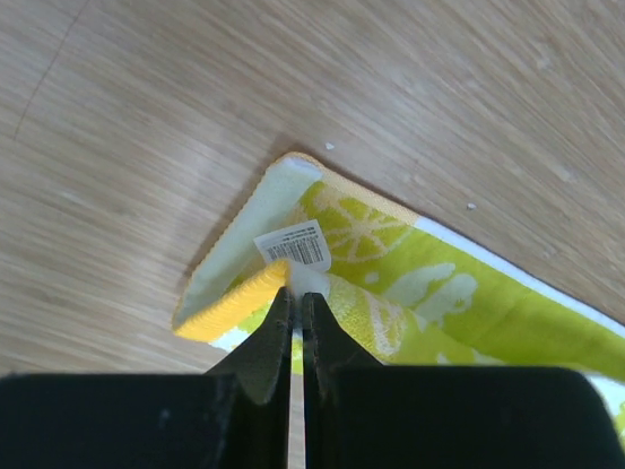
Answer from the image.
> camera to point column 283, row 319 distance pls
about 11.2 cm
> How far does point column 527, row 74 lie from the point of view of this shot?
about 19.1 cm
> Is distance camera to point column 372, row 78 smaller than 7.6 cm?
no
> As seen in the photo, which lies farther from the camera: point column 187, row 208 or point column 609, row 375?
point column 609, row 375
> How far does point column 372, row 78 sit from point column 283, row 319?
about 11.7 cm
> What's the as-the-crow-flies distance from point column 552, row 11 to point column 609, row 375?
about 27.0 cm
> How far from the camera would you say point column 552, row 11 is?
about 17.8 cm
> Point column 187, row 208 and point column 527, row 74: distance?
about 16.2 cm
